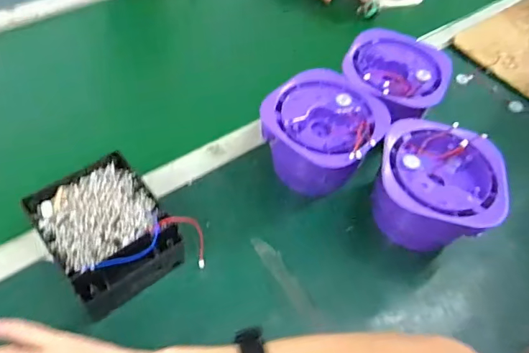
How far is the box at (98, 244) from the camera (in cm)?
49.8
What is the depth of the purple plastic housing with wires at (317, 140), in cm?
57.3
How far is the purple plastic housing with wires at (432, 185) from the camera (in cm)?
54.7
